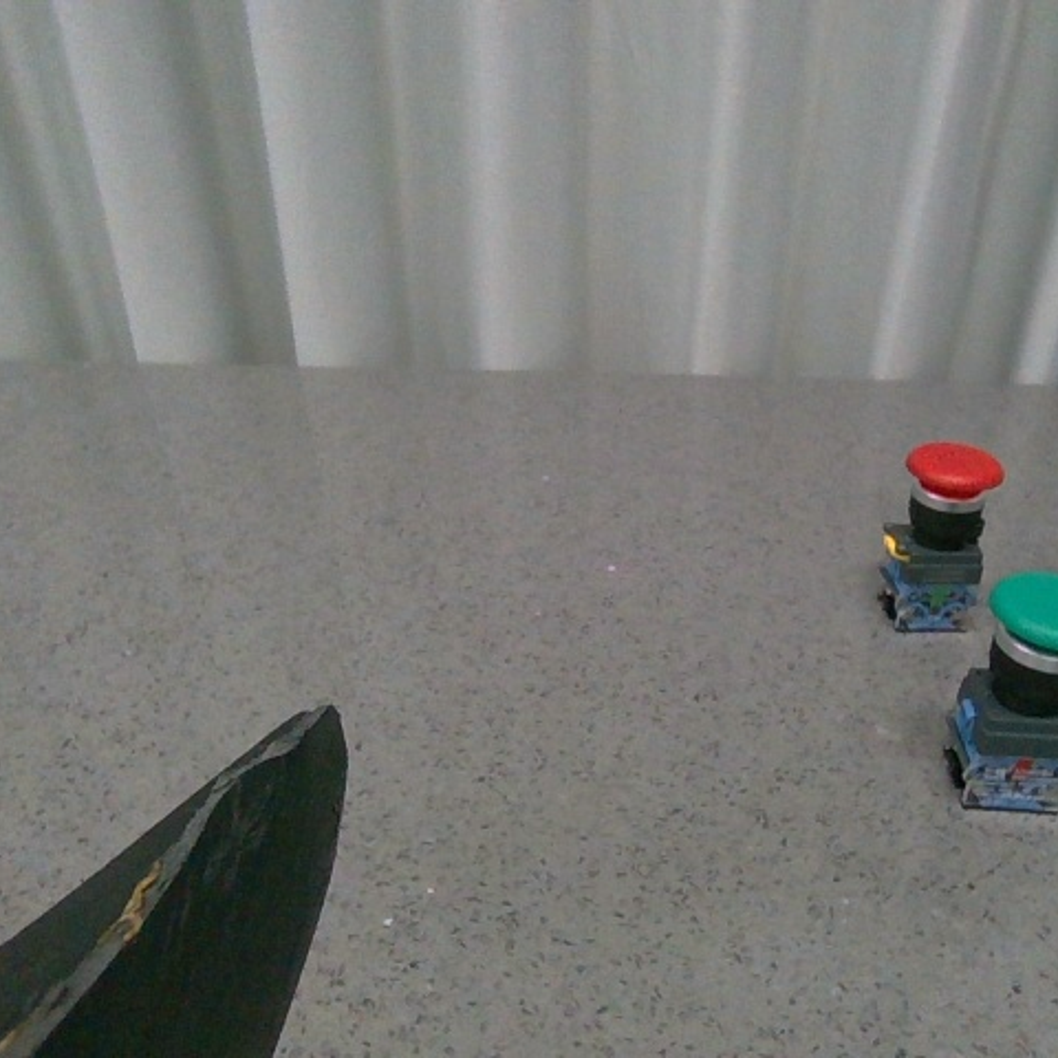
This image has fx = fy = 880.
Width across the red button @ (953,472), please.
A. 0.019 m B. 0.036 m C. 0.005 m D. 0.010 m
B
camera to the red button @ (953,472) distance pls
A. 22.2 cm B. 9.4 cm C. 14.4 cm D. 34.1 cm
D
